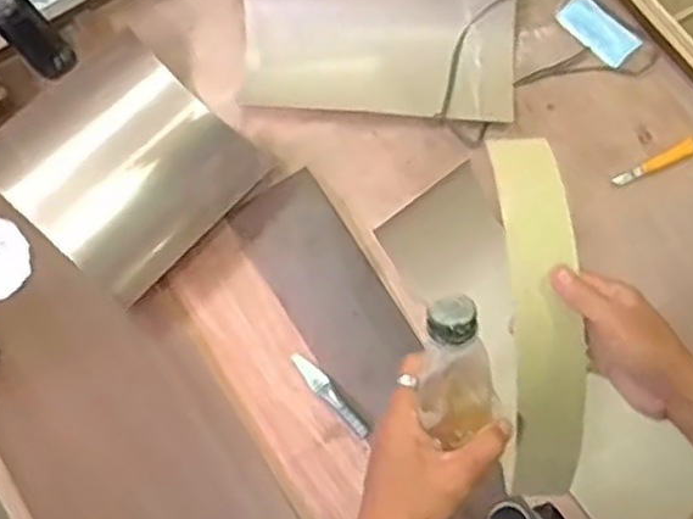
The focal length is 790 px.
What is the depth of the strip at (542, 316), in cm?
62.3
